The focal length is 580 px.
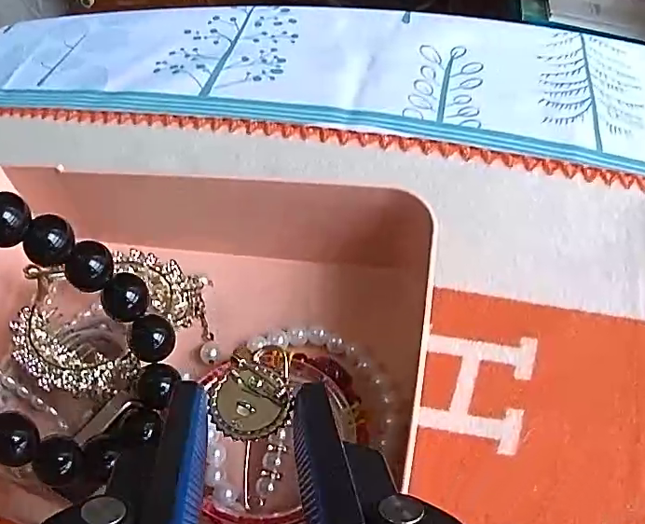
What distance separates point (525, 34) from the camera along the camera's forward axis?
1.026 ft

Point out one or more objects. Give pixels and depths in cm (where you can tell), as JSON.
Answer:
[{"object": "small gold medallion", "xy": [249, 404], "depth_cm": 12.1}, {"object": "black bead bracelet", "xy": [34, 330]}]

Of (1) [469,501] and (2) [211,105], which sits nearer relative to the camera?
(1) [469,501]

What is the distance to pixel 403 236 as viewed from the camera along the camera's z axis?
196 mm

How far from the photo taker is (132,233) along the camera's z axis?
232mm

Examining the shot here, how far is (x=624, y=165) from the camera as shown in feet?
0.802

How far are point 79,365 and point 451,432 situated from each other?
0.417ft

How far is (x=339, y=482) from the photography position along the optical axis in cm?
8.7

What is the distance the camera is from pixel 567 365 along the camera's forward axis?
190 millimetres

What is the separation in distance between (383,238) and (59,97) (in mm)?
240

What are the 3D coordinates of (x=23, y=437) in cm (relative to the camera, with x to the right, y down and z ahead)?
(-7.7, 4.7, 13.0)

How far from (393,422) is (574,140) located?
6.73 inches

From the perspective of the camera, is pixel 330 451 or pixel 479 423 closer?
pixel 330 451

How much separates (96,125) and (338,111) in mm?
135

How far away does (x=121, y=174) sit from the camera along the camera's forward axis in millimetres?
202

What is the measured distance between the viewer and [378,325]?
202mm

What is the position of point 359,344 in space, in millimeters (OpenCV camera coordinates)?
(13, 28, 197)

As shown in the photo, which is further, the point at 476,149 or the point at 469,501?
the point at 476,149
